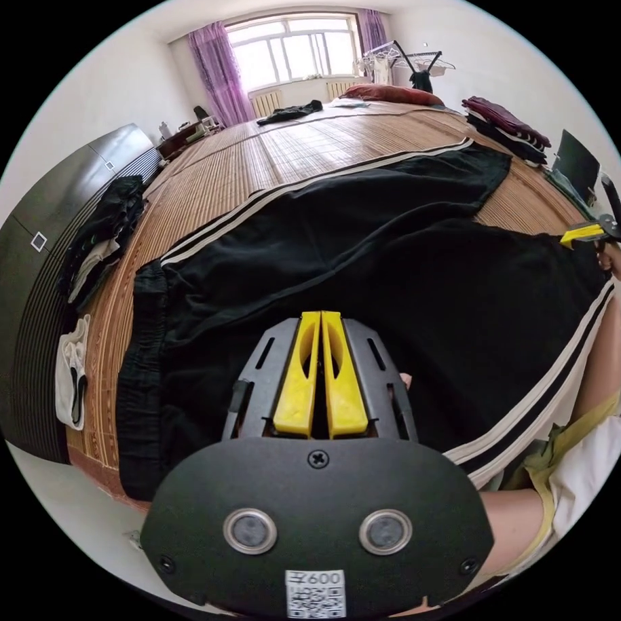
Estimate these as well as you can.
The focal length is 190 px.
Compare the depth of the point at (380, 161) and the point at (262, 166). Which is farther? The point at (262, 166).
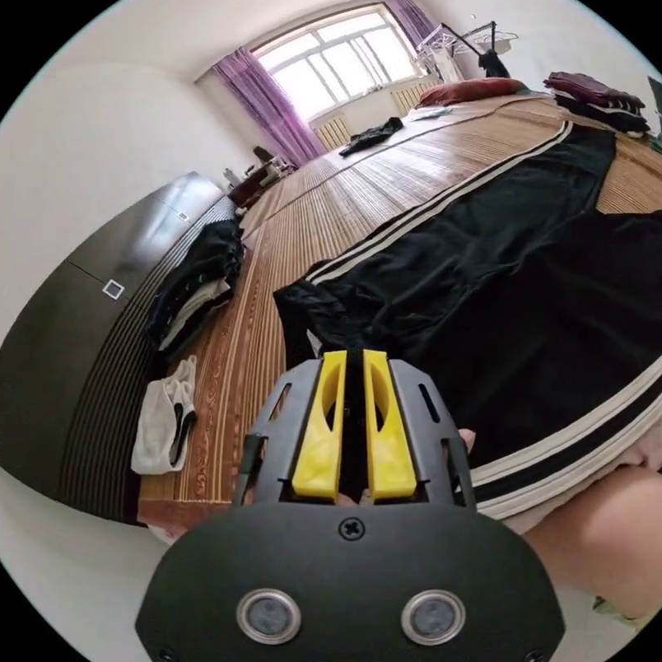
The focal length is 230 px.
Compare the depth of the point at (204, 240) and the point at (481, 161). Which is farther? The point at (204, 240).
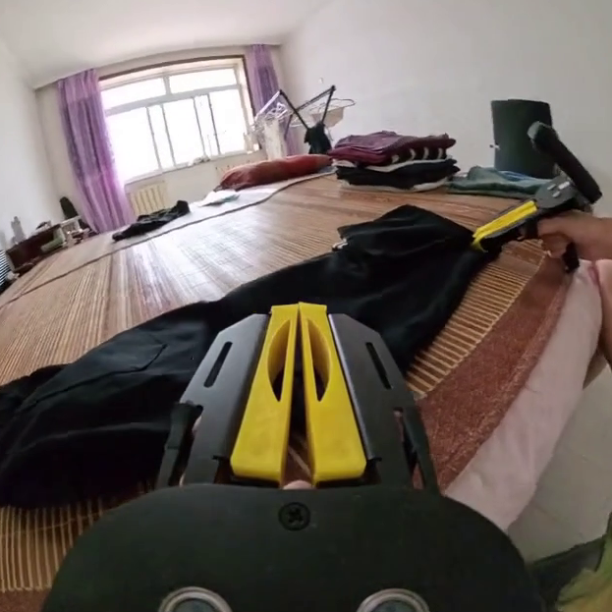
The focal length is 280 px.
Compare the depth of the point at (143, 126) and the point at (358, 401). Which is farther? The point at (143, 126).
